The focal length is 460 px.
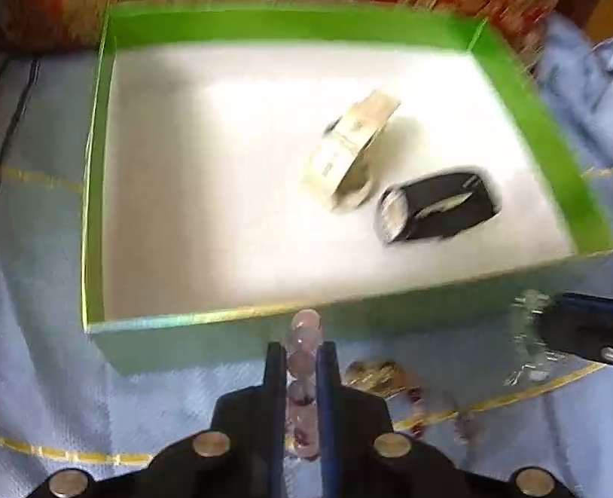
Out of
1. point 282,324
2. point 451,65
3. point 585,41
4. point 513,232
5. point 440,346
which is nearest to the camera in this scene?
point 282,324

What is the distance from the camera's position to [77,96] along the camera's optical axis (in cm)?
28.9

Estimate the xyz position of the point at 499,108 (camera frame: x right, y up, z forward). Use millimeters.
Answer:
(145, 104, 315)

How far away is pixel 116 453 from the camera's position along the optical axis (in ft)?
0.632

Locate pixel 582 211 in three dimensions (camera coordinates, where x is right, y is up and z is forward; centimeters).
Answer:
(17.2, 2.3, 25.2)

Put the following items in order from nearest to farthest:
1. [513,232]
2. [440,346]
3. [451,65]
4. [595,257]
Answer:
[595,257] < [440,346] < [513,232] < [451,65]

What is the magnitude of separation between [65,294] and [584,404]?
0.322 meters

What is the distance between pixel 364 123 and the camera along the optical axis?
24.5 centimetres

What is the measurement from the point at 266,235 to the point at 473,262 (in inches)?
5.18

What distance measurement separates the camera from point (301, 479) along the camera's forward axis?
0.205 m

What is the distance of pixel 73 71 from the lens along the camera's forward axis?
0.976 ft

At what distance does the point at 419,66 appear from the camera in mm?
336

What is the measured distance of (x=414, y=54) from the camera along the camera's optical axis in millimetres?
329

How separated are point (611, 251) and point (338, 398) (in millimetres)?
208

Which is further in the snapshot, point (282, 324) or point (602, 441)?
point (602, 441)

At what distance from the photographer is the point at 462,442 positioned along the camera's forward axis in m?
0.227

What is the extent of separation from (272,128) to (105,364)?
186 mm

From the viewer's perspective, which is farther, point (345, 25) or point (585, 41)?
point (585, 41)

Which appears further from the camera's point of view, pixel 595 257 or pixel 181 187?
pixel 181 187

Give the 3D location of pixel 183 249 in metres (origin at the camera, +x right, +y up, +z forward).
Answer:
(-0.068, 0.000, 0.251)

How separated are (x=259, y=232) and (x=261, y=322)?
9.7 centimetres

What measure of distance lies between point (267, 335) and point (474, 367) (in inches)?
5.21

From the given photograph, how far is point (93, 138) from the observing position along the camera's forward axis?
0.634 ft
